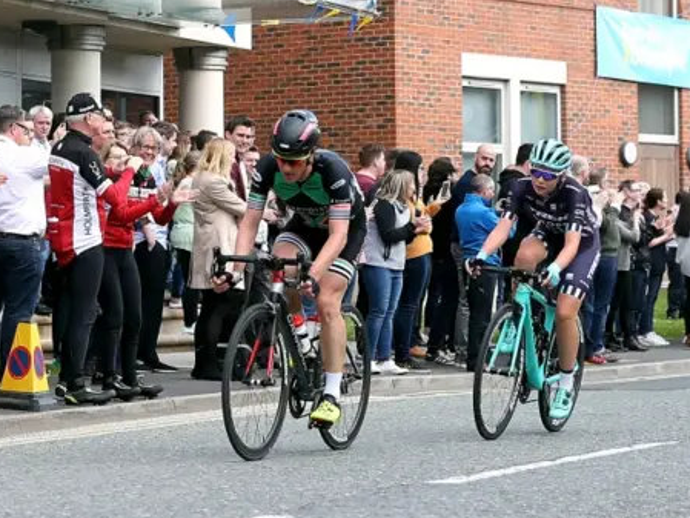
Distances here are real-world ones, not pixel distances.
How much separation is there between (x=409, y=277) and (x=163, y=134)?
263 cm

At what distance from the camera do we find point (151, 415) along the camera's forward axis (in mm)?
14302

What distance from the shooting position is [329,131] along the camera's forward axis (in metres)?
26.7

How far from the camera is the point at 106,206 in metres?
14.1

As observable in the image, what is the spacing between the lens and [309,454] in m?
11.3

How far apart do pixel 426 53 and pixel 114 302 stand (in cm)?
1312

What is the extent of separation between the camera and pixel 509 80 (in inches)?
1094

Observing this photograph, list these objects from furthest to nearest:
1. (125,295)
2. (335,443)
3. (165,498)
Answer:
(125,295) → (335,443) → (165,498)

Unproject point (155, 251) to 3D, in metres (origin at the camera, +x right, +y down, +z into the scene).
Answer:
(-1.57, -0.06, 16.40)

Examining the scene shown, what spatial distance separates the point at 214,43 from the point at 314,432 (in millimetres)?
12277

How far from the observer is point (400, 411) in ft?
47.8

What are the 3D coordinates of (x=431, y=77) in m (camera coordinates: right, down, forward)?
(1.16, -2.44, 26.55)

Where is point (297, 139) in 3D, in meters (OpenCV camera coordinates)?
(-0.26, -0.66, 10.82)

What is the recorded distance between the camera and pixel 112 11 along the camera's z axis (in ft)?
70.2

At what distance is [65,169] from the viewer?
44.5 ft

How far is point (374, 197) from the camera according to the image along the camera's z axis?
17654 mm

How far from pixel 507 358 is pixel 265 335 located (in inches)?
81.2

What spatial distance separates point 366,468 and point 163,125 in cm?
834

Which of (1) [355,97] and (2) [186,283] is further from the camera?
(1) [355,97]

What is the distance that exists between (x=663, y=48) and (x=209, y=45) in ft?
27.5

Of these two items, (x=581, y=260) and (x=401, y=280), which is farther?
(x=401, y=280)

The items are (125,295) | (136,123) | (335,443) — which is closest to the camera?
(335,443)

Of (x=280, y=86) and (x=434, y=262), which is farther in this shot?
(x=280, y=86)
